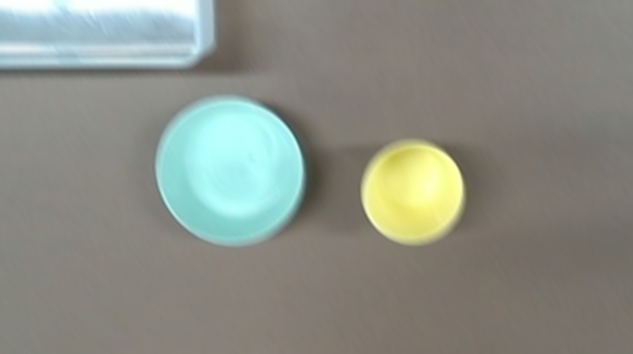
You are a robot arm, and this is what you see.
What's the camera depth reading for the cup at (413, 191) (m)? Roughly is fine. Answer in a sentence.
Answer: I'd estimate 0.61 metres.
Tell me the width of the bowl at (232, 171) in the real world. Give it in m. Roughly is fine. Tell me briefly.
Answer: Just about 0.12 metres.
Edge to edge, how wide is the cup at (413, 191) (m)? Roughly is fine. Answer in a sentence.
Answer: That'd be about 0.08 metres.
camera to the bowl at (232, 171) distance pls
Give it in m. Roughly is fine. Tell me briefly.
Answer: Estimated at 0.63 metres.
